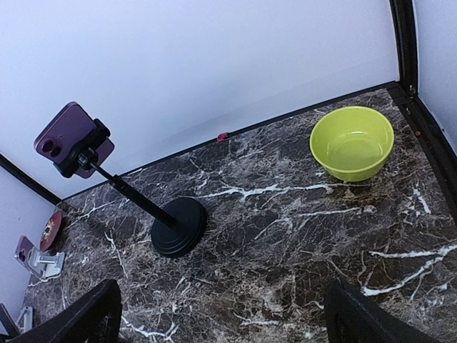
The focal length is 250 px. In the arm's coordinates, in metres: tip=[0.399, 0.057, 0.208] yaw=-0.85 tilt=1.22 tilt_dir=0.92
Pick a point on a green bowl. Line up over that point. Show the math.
Green bowl: at (351, 141)
Going straight down, the gripper lands at: (309, 324)
Error right in the image ~ 0.112 m
Error up in the image ~ 0.222 m
Image right, in the arm's axes = (cos(yaw), sin(yaw)) = (cos(-0.85), sin(-0.85)) = (0.660, -0.751)
Image up, in the arm's axes = (-sin(yaw), cos(yaw)) = (0.751, 0.660)
Move = error right * image right + error up * image up = 0.112 * (0.660, -0.751) + 0.222 * (0.751, 0.660) = (0.241, 0.062) m
Goal = tip + move = (0.399, 0.057) + (0.241, 0.062) = (0.640, 0.119) m
Length of the move = sqrt(0.241**2 + 0.062**2) = 0.249 m
Lined up before the move (within 0.02 m)? 0.249 >= 0.02, so no
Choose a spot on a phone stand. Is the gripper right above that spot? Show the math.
Phone stand: at (178, 228)
Going straight down, the gripper lands at: (309, 324)
Error right in the image ~ -0.182 m
Error up in the image ~ 0.167 m
Image right, in the arm's axes = (cos(yaw), sin(yaw)) = (cos(-0.85), sin(-0.85)) = (0.660, -0.751)
Image up, in the arm's axes = (-sin(yaw), cos(yaw)) = (0.751, 0.660)
Move = error right * image right + error up * image up = -0.182 * (0.660, -0.751) + 0.167 * (0.751, 0.660) = (0.005, 0.247) m
Goal = tip + move = (0.399, 0.057) + (0.005, 0.247) = (0.404, 0.304) m
Length of the move = sqrt(0.005**2 + 0.247**2) = 0.247 m
Lined up (within 0.02 m)? 0.247 >= 0.02, so no
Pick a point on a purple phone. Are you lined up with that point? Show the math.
Purple phone: at (72, 124)
Going straight down, the gripper lands at: (309, 324)
Error right in the image ~ -0.169 m
Error up in the image ~ 0.176 m
Image right, in the arm's axes = (cos(yaw), sin(yaw)) = (cos(-0.85), sin(-0.85)) = (0.660, -0.751)
Image up, in the arm's axes = (-sin(yaw), cos(yaw)) = (0.751, 0.660)
Move = error right * image right + error up * image up = -0.169 * (0.660, -0.751) + 0.176 * (0.751, 0.660) = (0.021, 0.243) m
Goal = tip + move = (0.399, 0.057) + (0.021, 0.243) = (0.420, 0.300) m
Length of the move = sqrt(0.021**2 + 0.243**2) = 0.244 m
Lined up (within 0.02 m)? 0.244 >= 0.02, so no
